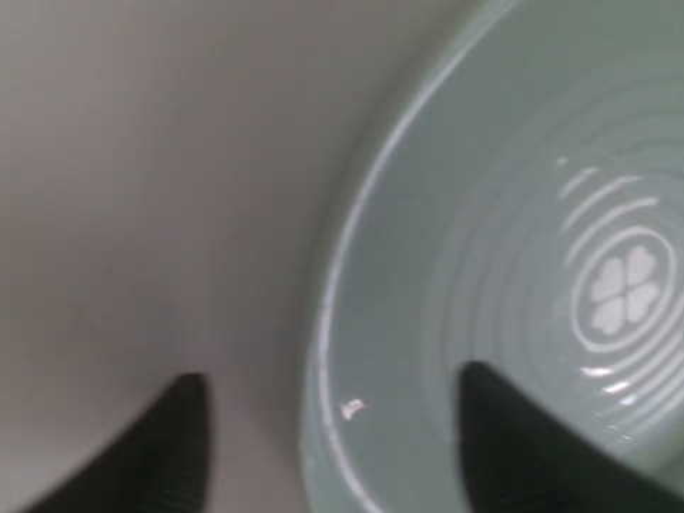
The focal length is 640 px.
What distance is pixel x=576, y=175 from the camera at? Tell me briefly. About 14.7 centimetres from the camera.
Find the distance between pixel x=537, y=73 and pixel x=465, y=164. Tell me briefly. The distance is about 2.4 centimetres.
Pixel x=650, y=154 — depth? Tell me briefly. Somewhere near 15.5 centimetres.
distance camera pixel x=348, y=214
Tell me briefly. 12.7 centimetres from the camera.
Is pixel x=338, y=468 set back farther from the camera than pixel x=71, y=388? yes
Let me know whether pixel x=465, y=164 is farther from the camera than 7 centimetres. yes
Please report the distance between the lens and pixel x=537, y=73. Tell me briefly. It's roughly 13.5 centimetres from the lens.
